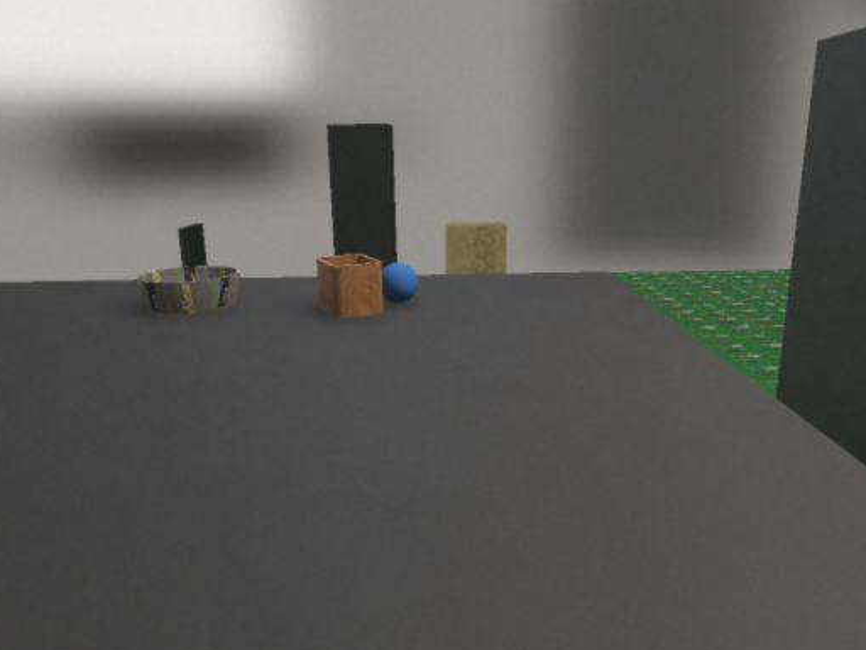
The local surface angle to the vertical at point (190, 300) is 13 degrees.
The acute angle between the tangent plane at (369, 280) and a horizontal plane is 90 degrees.
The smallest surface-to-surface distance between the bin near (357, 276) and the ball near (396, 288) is 0.01 meters.
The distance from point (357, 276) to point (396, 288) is 0.06 meters.
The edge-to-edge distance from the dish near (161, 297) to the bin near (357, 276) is 0.09 meters.
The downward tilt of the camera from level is 14 degrees.
